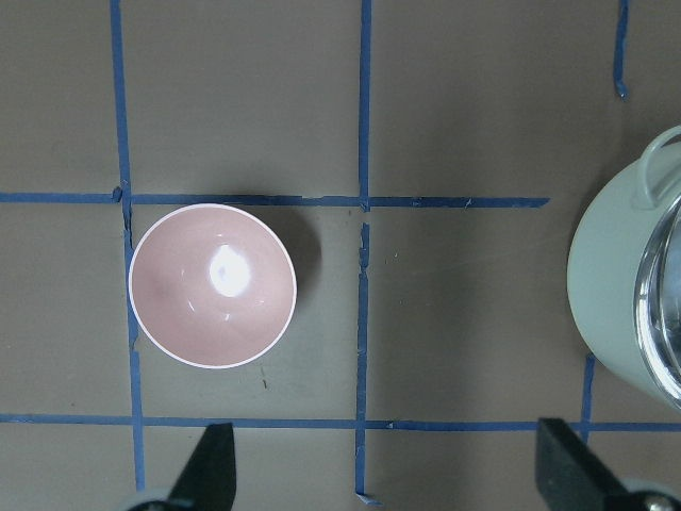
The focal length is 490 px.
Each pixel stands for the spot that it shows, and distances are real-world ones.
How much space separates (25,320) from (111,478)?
0.194 m

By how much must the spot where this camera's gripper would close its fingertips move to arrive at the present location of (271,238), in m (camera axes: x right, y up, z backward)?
(-0.079, 0.073, -0.287)

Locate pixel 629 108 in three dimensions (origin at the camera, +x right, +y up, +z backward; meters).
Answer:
(0.274, 0.141, -0.474)

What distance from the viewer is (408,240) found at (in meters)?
0.495

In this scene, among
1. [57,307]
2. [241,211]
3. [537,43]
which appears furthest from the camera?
[57,307]

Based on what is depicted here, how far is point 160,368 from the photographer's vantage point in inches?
20.39

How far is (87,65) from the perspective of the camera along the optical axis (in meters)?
0.473

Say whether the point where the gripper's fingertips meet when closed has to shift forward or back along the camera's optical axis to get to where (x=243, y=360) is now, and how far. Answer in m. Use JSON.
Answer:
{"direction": "forward", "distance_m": 0.287}

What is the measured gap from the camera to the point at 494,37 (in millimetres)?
465

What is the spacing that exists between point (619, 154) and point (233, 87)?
1.252 feet

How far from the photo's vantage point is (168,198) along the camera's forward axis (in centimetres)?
49.1

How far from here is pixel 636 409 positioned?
0.518m

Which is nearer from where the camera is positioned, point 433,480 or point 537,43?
point 537,43

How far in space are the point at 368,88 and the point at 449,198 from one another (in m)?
0.133

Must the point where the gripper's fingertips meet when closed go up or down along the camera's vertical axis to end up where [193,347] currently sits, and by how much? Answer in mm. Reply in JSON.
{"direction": "down", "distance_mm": 29}

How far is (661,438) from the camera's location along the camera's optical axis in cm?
52.3

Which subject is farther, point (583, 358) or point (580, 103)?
point (583, 358)

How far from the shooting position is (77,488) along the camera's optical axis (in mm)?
538

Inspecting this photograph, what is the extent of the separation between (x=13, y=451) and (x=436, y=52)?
2.000ft

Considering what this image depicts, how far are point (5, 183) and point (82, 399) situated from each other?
236mm

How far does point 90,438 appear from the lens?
53.0 centimetres

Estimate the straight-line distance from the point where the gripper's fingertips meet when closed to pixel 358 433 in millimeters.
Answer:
389

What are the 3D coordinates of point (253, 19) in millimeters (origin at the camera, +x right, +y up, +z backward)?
(-87, 222, -465)

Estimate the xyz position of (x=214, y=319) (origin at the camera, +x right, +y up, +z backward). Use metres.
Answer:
(-0.132, -0.066, -0.496)

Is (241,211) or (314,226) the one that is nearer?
(241,211)

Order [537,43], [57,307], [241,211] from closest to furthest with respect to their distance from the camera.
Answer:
1. [241,211]
2. [537,43]
3. [57,307]

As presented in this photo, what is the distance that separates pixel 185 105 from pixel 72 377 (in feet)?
1.010
